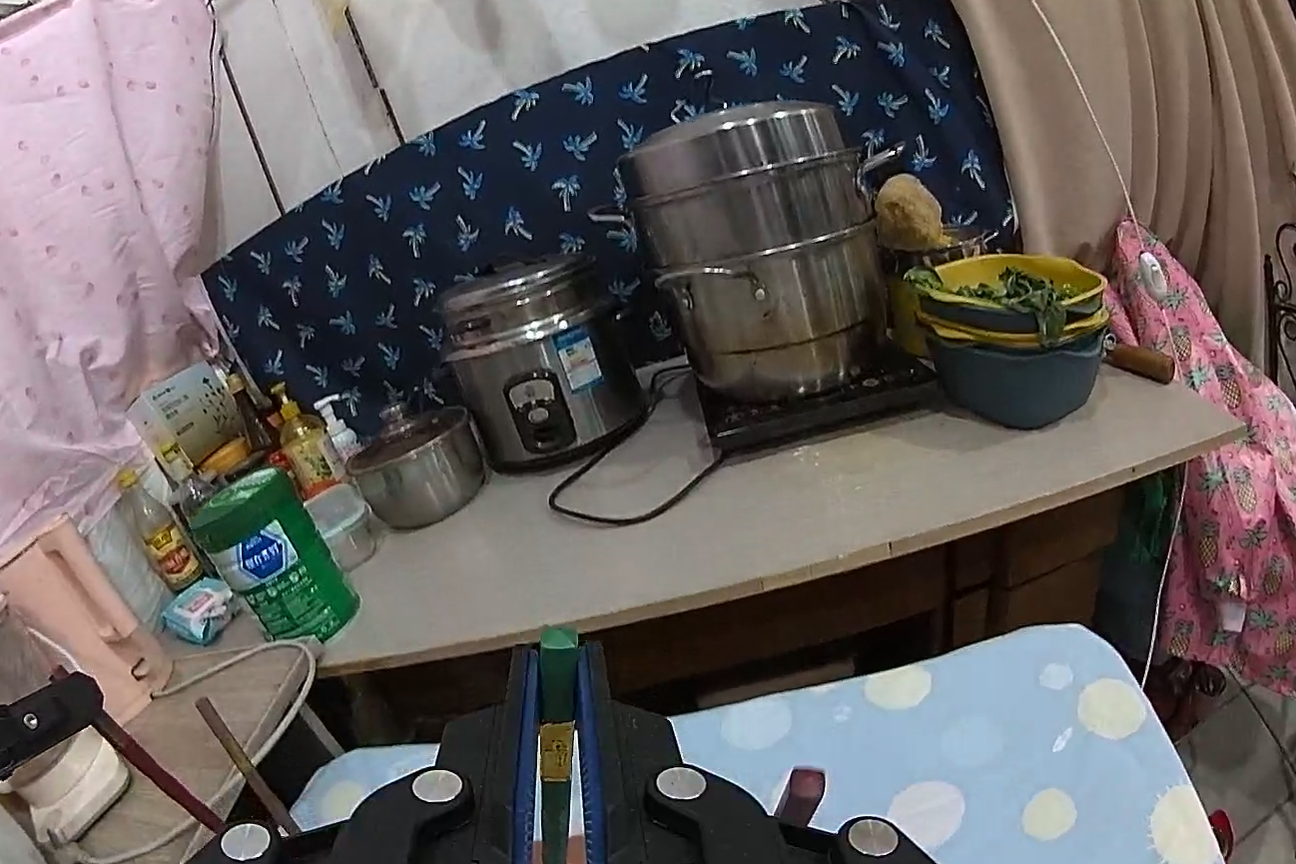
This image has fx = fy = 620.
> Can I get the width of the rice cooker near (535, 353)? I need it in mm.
Roughly 230 millimeters.
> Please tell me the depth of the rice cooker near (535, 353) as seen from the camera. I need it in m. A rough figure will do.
I'd say 0.75 meters.
